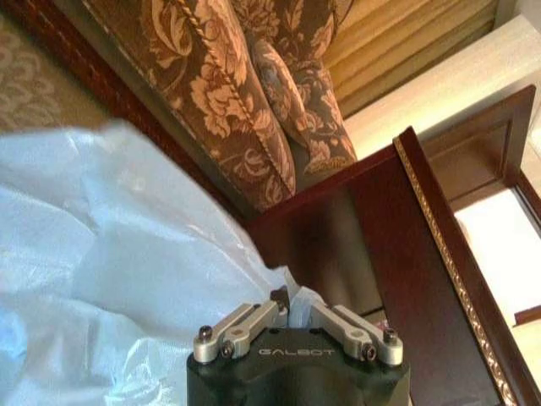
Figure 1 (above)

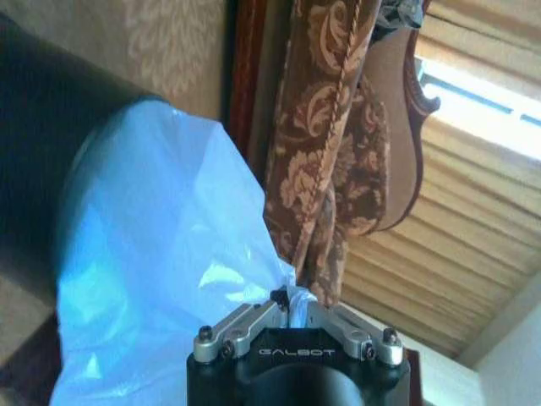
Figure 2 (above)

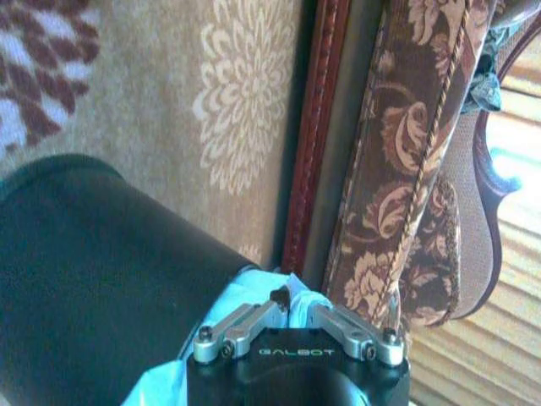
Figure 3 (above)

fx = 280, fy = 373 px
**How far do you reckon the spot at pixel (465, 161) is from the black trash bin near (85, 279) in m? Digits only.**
1.71

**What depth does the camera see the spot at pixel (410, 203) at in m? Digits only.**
0.71

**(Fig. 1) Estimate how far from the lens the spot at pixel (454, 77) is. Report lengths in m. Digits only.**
2.28

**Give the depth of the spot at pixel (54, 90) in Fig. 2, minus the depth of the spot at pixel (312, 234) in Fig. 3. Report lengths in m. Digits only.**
-0.69

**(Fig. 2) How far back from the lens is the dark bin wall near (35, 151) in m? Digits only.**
0.24

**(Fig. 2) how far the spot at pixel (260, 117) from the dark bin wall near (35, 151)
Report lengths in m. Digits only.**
0.75

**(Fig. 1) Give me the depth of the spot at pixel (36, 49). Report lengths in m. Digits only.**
0.73

